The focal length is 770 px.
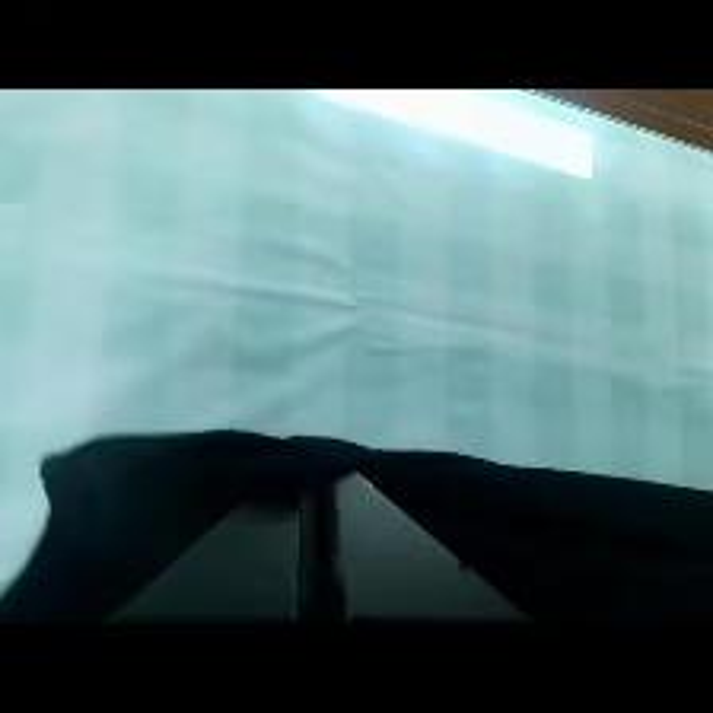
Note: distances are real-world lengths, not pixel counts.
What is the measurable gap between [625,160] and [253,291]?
0.365m

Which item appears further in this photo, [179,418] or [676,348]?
[676,348]

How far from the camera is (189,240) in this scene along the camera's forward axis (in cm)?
47.0

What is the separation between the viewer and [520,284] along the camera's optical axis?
1.882 ft

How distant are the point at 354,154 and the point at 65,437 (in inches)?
10.70

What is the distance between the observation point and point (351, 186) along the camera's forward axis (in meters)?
0.529

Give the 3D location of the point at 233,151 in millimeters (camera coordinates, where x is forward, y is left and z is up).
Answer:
(491, 63, 140)

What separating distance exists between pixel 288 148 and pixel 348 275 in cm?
9.4

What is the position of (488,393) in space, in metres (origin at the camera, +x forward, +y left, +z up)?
(0.542, -0.111, -0.017)

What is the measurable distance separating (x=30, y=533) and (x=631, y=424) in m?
0.440

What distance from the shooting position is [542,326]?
57.5cm

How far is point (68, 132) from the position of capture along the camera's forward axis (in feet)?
1.470

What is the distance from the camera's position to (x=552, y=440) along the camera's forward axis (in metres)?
0.559

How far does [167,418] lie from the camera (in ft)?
1.450

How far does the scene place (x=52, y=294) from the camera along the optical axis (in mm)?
430

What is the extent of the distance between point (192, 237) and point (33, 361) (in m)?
0.122

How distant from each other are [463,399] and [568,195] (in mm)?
204

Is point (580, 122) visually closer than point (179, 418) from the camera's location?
No

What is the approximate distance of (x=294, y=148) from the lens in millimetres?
511

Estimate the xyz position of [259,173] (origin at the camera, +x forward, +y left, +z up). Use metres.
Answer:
(0.496, 0.047, 0.127)
